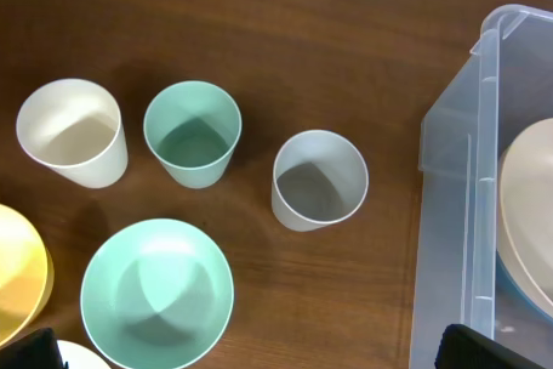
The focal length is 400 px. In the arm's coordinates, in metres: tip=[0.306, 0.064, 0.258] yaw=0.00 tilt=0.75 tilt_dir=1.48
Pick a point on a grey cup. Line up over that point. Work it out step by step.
Grey cup: pixel (318, 181)
Going straight down, the gripper lands at: (227, 331)
Gap right in the picture ≈ 0.084 m
Gap up in the picture ≈ 0.141 m
Picture right, in the arm's axes = (cos(yaw), sin(yaw)) = (cos(0.00), sin(0.00)) = (1.000, 0.000)
Picture up, in the arm's axes = (-sin(yaw), cos(yaw)) = (0.000, 1.000)
Move = gap right * picture right + gap up * picture up = 0.084 * (1.000, 0.000) + 0.141 * (0.000, 1.000) = (0.084, 0.141) m
New position = tip + move = (0.306, 0.064) + (0.084, 0.141) = (0.390, 0.205) m
Distance to move = sqrt(0.084^2 + 0.141^2) = 0.164 m
Lined up before moving (within 0.02 m)? 0.164 >= 0.02, so no
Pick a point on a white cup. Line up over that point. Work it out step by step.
White cup: pixel (73, 132)
Going straight down, the gripper lands at: (227, 331)
Gap right in the picture ≈ -0.147 m
Gap up in the picture ≈ 0.173 m
Picture right, in the arm's axes = (cos(yaw), sin(yaw)) = (cos(0.00), sin(0.00)) = (1.000, 0.000)
Picture up, in the arm's axes = (-sin(yaw), cos(yaw)) = (0.000, 1.000)
Move = gap right * picture right + gap up * picture up = -0.147 * (1.000, 0.000) + 0.173 * (0.000, 1.000) = (-0.147, 0.173) m
New position = tip + move = (0.306, 0.064) + (-0.147, 0.173) = (0.159, 0.237) m
Distance to move = sqrt((-0.147)^2 + 0.173^2) = 0.227 m
Lined up before moving (within 0.02 m)? 0.227 >= 0.02, so no
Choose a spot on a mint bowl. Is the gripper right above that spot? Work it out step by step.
Mint bowl: pixel (157, 291)
Going straight down, the gripper lands at: (227, 331)
Gap right in the picture ≈ -0.065 m
Gap up in the picture ≈ 0.034 m
Picture right, in the arm's axes = (cos(yaw), sin(yaw)) = (cos(0.00), sin(0.00)) = (1.000, 0.000)
Picture up, in the arm's axes = (-sin(yaw), cos(yaw)) = (0.000, 1.000)
Move = gap right * picture right + gap up * picture up = -0.065 * (1.000, 0.000) + 0.034 * (0.000, 1.000) = (-0.065, 0.034) m
New position = tip + move = (0.306, 0.064) + (-0.065, 0.034) = (0.241, 0.098) m
Distance to move = sqrt((-0.065)^2 + 0.034^2) = 0.073 m
Lined up (within 0.02 m)? 0.073 >= 0.02, so no
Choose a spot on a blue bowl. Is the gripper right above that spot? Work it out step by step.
Blue bowl: pixel (511, 285)
Going straight down, the gripper lands at: (227, 331)
Gap right in the picture ≈ 0.242 m
Gap up in the picture ≈ 0.039 m
Picture right, in the arm's axes = (cos(yaw), sin(yaw)) = (cos(0.00), sin(0.00)) = (1.000, 0.000)
Picture up, in the arm's axes = (-sin(yaw), cos(yaw)) = (0.000, 1.000)
Move = gap right * picture right + gap up * picture up = 0.242 * (1.000, 0.000) + 0.039 * (0.000, 1.000) = (0.242, 0.039) m
New position = tip + move = (0.306, 0.064) + (0.242, 0.039) = (0.548, 0.103) m
Distance to move = sqrt(0.242^2 + 0.039^2) = 0.245 m
Lined up (within 0.02 m)? 0.245 >= 0.02, so no
